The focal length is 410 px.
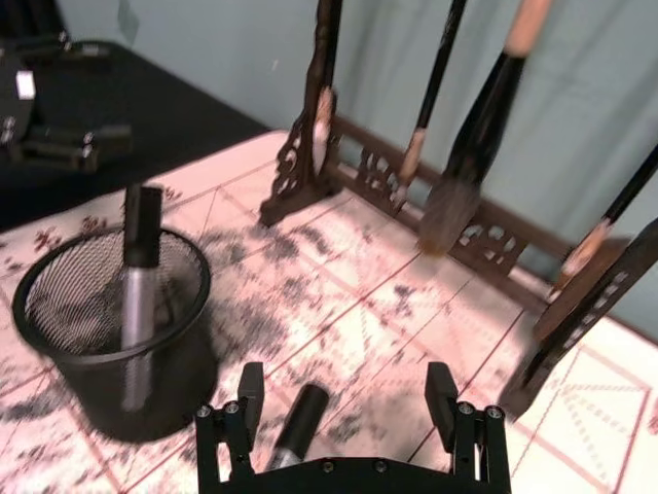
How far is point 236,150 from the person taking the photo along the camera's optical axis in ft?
1.55

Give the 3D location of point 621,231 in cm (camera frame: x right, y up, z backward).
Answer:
(23.5, 1.3, -31.9)

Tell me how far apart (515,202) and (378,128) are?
0.16 m

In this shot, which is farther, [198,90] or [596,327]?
[198,90]

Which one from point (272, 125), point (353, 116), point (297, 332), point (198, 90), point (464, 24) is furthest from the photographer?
point (198, 90)

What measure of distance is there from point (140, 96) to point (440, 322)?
493mm

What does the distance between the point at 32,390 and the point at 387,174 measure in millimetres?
282

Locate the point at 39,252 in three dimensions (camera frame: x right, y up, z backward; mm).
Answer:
(-236, -5, -330)

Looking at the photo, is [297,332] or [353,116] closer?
[297,332]

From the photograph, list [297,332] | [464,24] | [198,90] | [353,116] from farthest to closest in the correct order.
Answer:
1. [198,90]
2. [353,116]
3. [464,24]
4. [297,332]

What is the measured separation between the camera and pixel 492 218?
0.27 metres

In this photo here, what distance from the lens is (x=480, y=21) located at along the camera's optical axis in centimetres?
31.9

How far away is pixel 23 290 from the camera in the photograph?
18.9 cm

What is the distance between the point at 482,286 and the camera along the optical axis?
14.06 inches

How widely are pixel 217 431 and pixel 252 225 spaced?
264 mm

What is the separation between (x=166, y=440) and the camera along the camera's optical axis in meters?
0.24

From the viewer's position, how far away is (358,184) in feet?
1.13

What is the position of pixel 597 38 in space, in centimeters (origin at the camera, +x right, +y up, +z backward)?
(18.8, 14.4, -27.8)

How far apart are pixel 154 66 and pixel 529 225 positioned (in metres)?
0.61

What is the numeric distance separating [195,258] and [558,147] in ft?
0.96

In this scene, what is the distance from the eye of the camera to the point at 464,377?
289mm

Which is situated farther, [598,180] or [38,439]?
[598,180]

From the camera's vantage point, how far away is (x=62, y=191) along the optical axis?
38.6cm
